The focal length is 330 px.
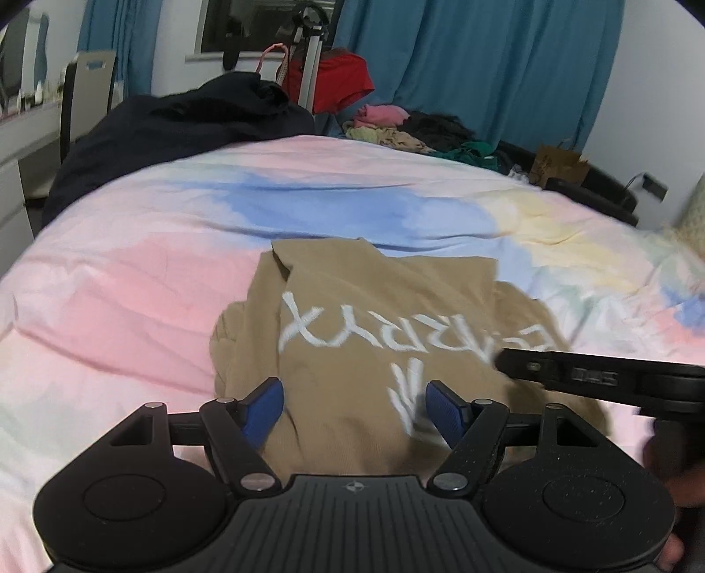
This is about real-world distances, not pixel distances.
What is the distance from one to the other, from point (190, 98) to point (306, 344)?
0.448 metres

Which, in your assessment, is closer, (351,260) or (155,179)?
(351,260)

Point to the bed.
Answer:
[131, 287]

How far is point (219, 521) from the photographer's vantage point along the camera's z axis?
0.150 feet

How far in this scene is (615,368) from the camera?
0.419 ft

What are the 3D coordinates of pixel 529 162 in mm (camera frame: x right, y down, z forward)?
(999, -807, 1591)

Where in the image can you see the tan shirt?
[375, 334]

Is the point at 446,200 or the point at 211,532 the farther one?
the point at 446,200

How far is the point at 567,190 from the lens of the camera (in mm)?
1079

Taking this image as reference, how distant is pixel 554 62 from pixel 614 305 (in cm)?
182.9

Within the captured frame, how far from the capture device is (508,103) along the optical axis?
1.412 m

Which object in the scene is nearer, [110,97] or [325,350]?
[325,350]

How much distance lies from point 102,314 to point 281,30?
178.0cm

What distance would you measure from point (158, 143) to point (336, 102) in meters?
0.951

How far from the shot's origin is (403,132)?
1194 millimetres

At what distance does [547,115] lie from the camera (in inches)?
58.14

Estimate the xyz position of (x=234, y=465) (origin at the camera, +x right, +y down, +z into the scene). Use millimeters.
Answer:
(-27, 37, 64)

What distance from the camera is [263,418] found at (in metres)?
0.111

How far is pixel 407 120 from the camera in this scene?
1290 millimetres
